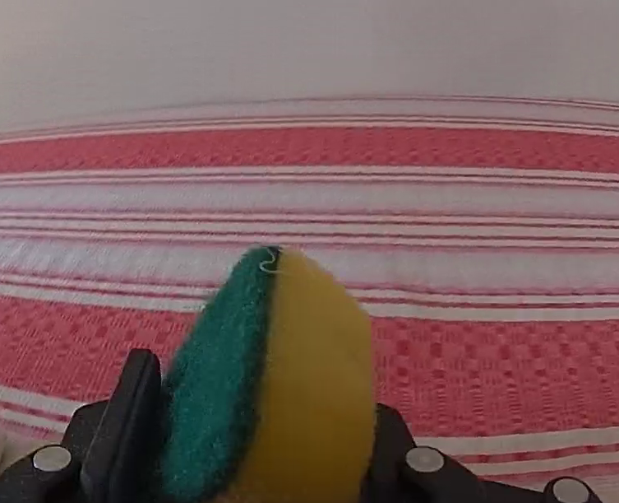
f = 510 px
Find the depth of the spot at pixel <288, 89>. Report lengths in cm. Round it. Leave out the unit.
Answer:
38
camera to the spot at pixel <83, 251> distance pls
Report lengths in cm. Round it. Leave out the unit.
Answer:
23
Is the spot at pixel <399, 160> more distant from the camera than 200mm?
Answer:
Yes.
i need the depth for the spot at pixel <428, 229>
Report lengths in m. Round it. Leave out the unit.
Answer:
0.24
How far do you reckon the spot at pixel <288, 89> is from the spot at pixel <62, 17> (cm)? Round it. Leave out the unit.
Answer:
19
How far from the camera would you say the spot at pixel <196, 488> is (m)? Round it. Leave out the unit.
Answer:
0.07
